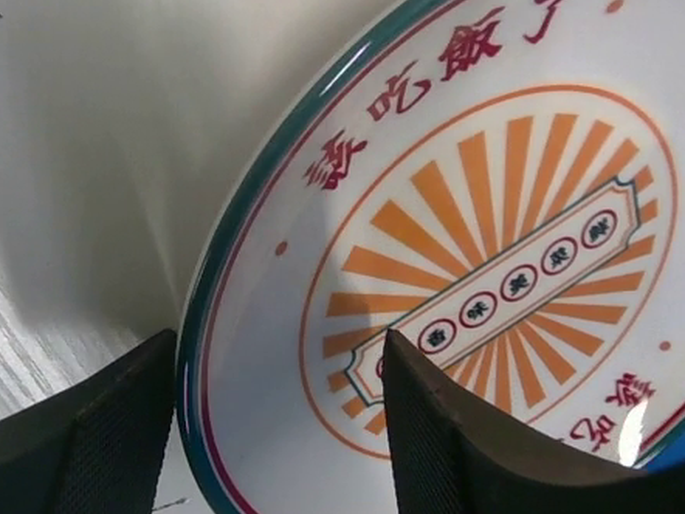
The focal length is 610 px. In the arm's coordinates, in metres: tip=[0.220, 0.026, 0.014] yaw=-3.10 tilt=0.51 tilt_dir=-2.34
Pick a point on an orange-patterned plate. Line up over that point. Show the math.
Orange-patterned plate: at (533, 180)
Spot straight below the gripper: (273, 335)
Offset right in the picture ~ 0.073 m
Offset up in the picture ~ 0.031 m
Picture right, in the arm's axes = (cos(yaw), sin(yaw)) = (cos(-3.10), sin(-3.10)) = (-0.999, -0.042)
Picture up, in the arm's axes = (-sin(yaw), cos(yaw)) = (0.042, -0.999)
Move = offset right * picture right + offset up * picture up = 0.073 * (-0.999, -0.042) + 0.031 * (0.042, -0.999) = (-0.072, -0.034) m
New position = tip + move = (0.220, 0.026) + (-0.072, -0.034) = (0.148, -0.008) m
Distance to move = sqrt((-0.072)**2 + (-0.034)**2) = 0.080 m
Lined up before moving (within 0.02 m)? 0.080 >= 0.02, so no
